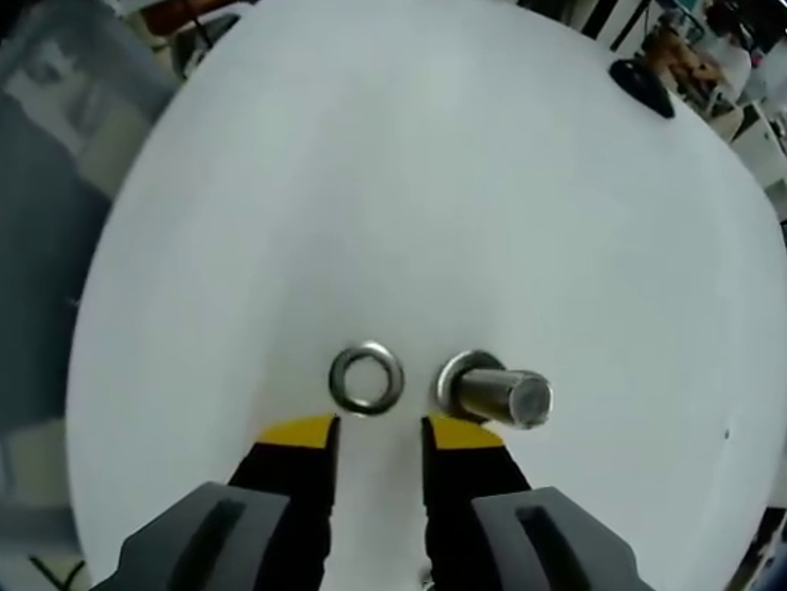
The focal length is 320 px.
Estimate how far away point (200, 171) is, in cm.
17.2
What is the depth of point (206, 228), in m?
0.16
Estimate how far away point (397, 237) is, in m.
0.16
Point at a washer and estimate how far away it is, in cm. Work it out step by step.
Location: (369, 350)
Opposite edges: (339, 353), (392, 406)
Apparent size = sqrt((392 - 339)^2 + (406 - 353)^2) = 75 px
Real size: about 3.5 cm
Distance = focal length * real size / apparent size = 320 * 3.5 / 75 = 14.9 cm
